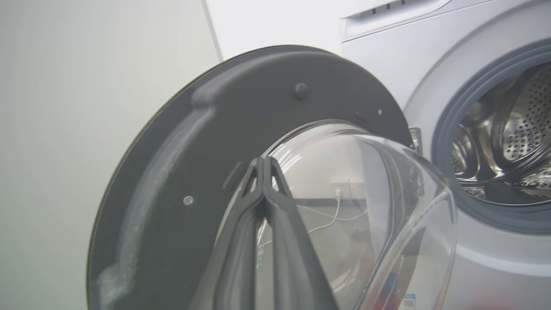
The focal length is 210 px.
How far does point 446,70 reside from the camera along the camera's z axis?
13.90 inches

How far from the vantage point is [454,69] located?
348 mm

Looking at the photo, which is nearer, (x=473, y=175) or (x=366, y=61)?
(x=366, y=61)

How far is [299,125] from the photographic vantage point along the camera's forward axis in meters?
0.21

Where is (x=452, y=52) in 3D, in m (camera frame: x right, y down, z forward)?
(0.296, -0.159, 0.336)

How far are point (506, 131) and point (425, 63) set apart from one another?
0.53m

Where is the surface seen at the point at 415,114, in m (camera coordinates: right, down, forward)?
(0.268, -0.064, 0.395)

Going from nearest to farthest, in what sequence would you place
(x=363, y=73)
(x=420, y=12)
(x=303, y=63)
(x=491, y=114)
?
1. (x=303, y=63)
2. (x=363, y=73)
3. (x=420, y=12)
4. (x=491, y=114)

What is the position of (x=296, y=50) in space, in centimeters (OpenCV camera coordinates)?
(2.4, -10.4, 22.3)

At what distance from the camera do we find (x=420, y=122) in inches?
15.60

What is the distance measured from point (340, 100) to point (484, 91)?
29.3cm

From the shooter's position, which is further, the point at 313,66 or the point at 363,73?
the point at 363,73

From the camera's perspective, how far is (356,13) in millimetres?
369

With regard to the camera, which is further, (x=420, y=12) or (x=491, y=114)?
(x=491, y=114)

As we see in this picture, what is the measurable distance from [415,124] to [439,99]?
5.8 centimetres

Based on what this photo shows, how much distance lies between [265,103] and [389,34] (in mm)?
304

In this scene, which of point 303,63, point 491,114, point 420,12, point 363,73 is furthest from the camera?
point 491,114

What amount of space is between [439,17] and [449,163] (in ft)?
0.85

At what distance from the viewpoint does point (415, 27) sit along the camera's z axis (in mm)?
339

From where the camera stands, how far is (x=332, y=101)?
0.24 m

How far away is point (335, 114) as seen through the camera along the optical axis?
0.25m

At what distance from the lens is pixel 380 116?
0.30m

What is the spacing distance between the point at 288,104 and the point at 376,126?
15.8 centimetres
